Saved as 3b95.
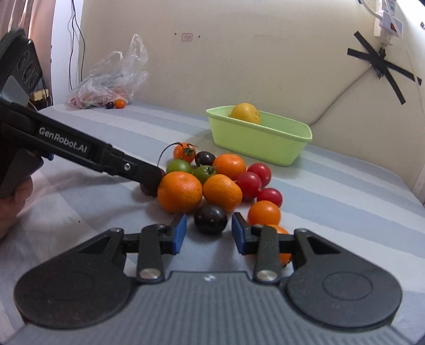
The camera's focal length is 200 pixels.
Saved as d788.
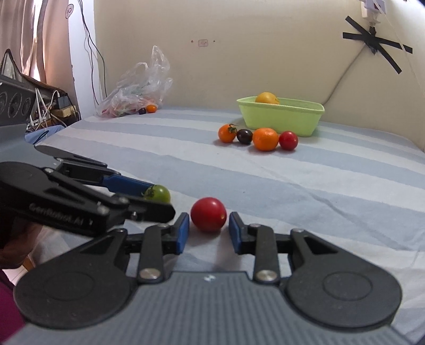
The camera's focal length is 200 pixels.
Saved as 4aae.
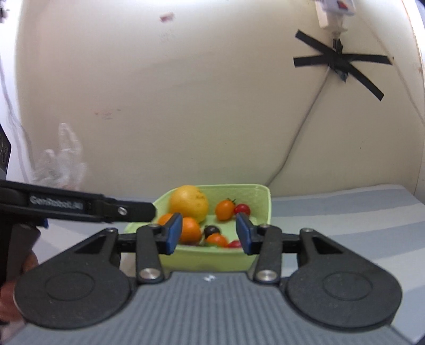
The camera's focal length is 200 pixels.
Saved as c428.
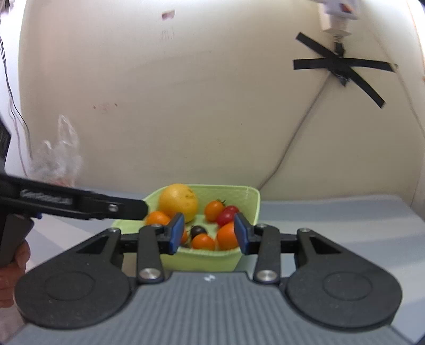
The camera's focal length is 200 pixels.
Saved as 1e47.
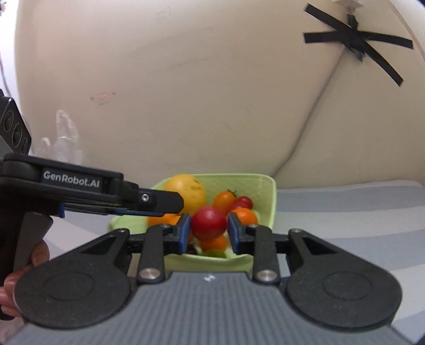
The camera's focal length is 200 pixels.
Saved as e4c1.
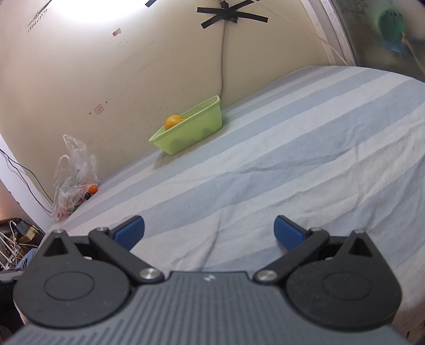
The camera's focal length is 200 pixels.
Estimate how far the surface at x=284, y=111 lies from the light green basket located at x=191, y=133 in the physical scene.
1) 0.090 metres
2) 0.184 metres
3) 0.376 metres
2
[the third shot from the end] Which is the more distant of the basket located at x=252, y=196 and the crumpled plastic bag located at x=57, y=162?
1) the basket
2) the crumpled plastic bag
2
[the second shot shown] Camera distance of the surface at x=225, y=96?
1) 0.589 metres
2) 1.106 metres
1
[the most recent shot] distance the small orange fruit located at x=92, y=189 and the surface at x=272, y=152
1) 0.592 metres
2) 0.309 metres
1
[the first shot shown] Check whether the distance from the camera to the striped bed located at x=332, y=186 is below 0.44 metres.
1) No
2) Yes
2
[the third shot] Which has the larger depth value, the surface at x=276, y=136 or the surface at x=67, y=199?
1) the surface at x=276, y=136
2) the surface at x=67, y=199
1
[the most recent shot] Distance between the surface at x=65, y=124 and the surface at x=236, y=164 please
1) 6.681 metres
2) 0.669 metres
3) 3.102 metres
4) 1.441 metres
2
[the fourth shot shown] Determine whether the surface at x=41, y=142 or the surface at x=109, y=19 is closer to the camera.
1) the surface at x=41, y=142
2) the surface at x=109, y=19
2
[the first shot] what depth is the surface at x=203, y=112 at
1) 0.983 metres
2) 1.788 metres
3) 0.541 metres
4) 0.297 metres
3
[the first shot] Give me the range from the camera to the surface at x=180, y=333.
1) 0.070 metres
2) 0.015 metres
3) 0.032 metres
3
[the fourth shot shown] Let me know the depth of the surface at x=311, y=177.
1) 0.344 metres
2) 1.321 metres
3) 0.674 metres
1
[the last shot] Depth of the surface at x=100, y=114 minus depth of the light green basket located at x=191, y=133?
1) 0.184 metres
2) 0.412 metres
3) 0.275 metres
1
